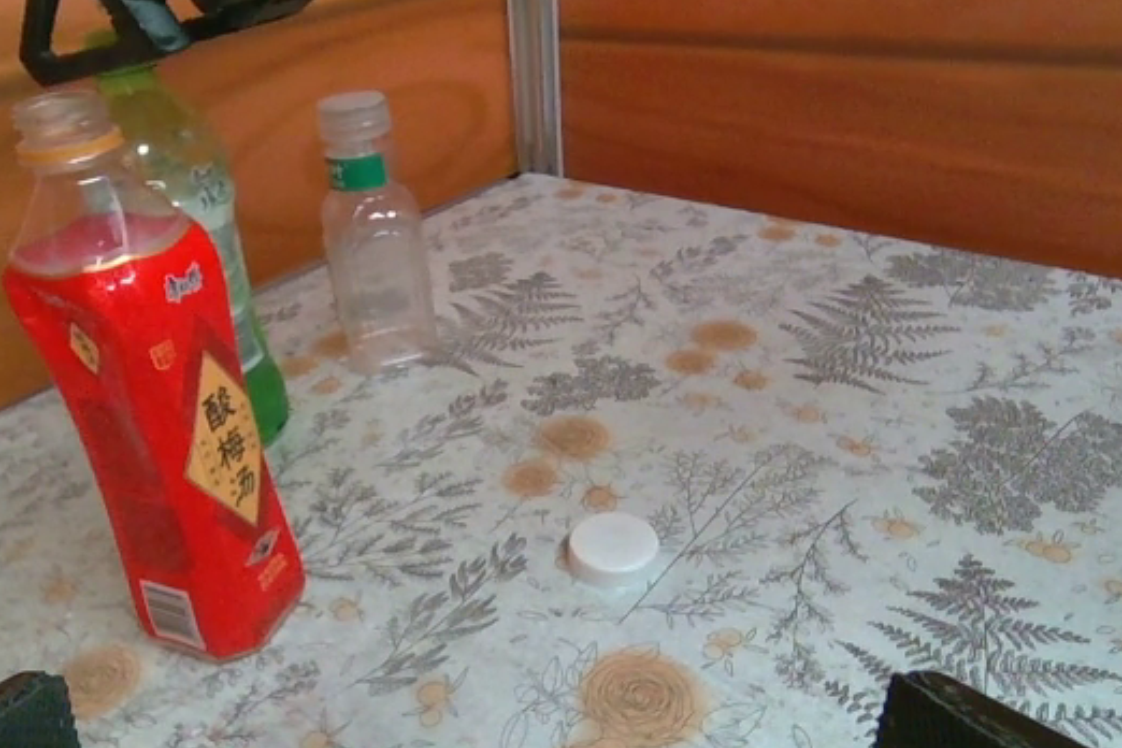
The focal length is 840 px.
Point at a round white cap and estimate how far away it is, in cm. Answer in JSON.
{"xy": [613, 547], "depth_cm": 36.8}
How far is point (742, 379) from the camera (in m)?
0.487
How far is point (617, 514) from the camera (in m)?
0.384
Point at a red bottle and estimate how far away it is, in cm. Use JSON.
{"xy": [117, 289], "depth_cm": 25.5}
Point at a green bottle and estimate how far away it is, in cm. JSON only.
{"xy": [183, 160], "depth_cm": 38.4}
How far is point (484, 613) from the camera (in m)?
0.355
